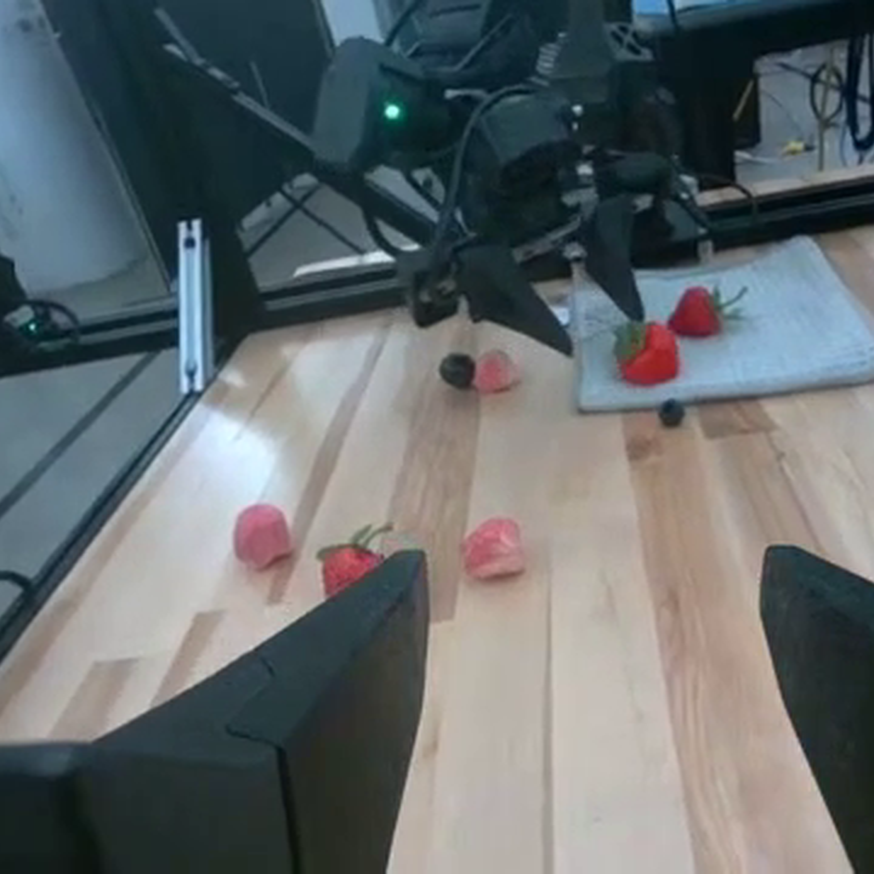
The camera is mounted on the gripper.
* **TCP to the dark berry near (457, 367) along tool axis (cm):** 42.0
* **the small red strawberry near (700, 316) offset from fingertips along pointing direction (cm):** 41.4
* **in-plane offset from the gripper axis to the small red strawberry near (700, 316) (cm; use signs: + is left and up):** (-10.5, -5.0)
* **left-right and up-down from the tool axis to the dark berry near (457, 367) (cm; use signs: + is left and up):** (5.4, -8.6)
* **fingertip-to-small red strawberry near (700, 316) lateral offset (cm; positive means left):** -10.5
